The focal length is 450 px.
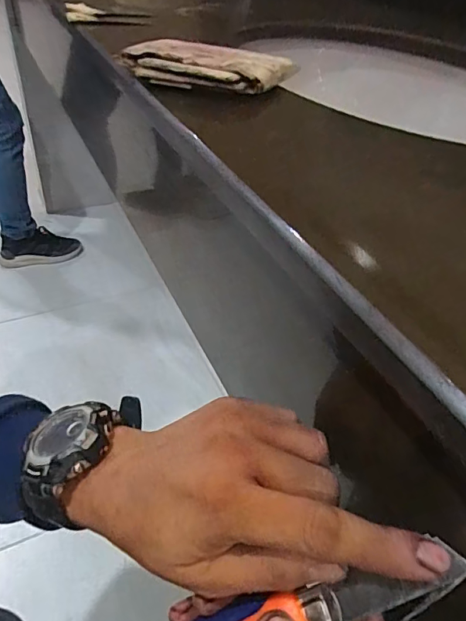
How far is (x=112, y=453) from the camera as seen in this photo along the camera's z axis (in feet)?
0.853

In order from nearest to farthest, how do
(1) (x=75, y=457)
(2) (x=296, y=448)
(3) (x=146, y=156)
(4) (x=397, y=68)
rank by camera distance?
(2) (x=296, y=448), (1) (x=75, y=457), (4) (x=397, y=68), (3) (x=146, y=156)

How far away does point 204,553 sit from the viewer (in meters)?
0.205

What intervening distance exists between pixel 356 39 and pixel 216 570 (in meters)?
0.689

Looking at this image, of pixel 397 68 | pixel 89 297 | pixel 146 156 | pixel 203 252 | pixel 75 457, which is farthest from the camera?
pixel 203 252

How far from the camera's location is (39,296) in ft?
4.389

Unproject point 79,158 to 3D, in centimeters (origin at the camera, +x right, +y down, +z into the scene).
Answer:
(-57.3, -57.0, 164.2)

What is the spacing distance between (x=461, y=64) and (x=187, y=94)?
1.499 feet

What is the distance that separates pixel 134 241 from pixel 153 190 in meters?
0.269

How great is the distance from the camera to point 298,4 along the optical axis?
96.6cm

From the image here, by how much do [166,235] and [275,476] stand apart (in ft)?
5.279

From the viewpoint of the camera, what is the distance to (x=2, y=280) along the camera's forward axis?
1396 millimetres

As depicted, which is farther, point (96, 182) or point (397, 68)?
point (96, 182)

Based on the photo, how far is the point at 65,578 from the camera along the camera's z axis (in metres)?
0.853

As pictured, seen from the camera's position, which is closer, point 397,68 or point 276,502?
point 276,502

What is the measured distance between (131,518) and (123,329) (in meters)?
1.081

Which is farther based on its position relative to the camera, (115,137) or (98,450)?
(115,137)

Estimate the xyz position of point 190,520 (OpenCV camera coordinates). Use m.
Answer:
(-0.019, 0.092, 0.203)

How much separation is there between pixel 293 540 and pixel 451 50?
0.666 metres

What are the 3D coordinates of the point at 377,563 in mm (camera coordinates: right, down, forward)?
(56, 97, 181)

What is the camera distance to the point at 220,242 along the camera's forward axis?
1.689m

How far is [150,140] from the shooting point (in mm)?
1475

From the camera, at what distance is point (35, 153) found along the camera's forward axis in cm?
166.4
